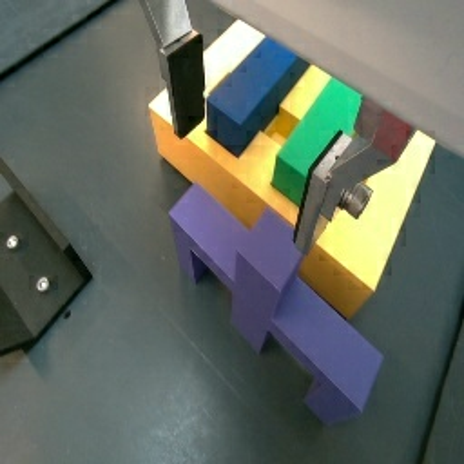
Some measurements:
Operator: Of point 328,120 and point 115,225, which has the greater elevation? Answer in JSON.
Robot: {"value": "point 328,120"}
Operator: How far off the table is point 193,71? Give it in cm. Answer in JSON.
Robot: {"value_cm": 13.3}
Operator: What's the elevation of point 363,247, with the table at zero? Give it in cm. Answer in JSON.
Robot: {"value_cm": 5.4}
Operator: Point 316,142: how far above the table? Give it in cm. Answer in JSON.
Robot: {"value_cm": 8.1}
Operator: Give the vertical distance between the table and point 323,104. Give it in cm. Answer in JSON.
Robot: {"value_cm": 8.3}
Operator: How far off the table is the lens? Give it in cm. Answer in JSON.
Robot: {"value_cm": 24.1}
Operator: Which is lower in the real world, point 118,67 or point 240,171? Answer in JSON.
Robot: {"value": "point 118,67"}
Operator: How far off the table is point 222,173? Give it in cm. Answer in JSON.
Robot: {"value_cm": 4.7}
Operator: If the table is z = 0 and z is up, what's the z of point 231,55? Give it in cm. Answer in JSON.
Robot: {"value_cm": 5.4}
